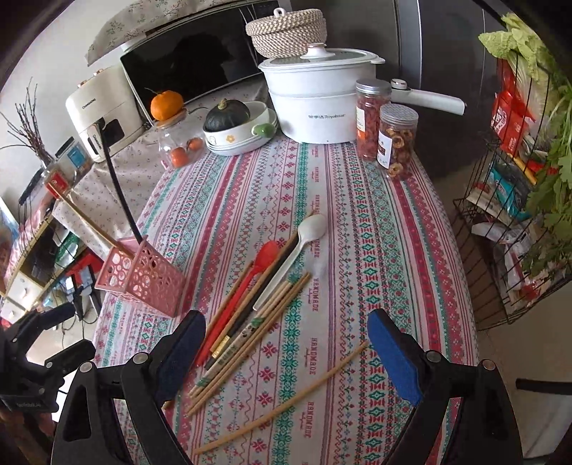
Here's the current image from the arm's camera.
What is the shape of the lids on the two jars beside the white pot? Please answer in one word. Round
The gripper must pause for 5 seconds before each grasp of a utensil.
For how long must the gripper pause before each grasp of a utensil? The gripper must pause for 5 seconds before each grasp.
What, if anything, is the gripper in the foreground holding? The gripper in the foreground is not holding anything.
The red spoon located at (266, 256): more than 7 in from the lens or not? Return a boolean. True
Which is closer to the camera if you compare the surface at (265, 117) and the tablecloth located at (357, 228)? The tablecloth located at (357, 228)
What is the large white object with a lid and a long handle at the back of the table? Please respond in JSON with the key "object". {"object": "cooking pot"}
